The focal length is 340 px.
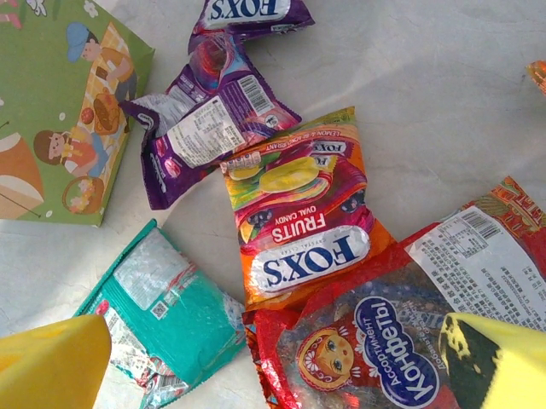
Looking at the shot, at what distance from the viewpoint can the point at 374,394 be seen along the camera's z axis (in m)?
0.21

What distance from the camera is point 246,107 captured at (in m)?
0.29

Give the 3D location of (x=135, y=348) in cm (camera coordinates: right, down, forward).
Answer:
(-11.2, 12.0, 27.9)

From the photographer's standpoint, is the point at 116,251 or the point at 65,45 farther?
the point at 116,251

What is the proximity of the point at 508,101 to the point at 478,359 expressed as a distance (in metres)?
0.27

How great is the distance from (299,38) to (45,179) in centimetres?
27.6

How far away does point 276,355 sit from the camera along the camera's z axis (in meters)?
0.23

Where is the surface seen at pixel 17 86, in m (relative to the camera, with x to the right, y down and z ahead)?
(-0.186, -0.088, 0.245)

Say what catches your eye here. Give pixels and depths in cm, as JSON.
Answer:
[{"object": "orange packet", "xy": [299, 230], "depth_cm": 26.2}, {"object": "teal packet", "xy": [162, 316], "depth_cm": 28.3}, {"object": "big red packet", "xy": [384, 341], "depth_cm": 21.4}, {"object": "purple packet", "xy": [205, 128], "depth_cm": 29.4}]

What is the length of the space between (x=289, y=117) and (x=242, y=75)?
5.5cm

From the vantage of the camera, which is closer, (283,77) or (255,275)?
(255,275)

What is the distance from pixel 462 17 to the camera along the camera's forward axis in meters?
0.29

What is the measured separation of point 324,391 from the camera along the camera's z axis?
0.710 feet

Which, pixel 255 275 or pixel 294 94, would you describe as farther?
pixel 294 94

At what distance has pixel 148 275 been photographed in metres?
0.30

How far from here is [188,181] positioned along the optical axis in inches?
12.62

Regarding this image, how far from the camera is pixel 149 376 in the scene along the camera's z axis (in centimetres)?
29.0

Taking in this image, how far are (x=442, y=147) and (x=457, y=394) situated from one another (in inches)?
9.34
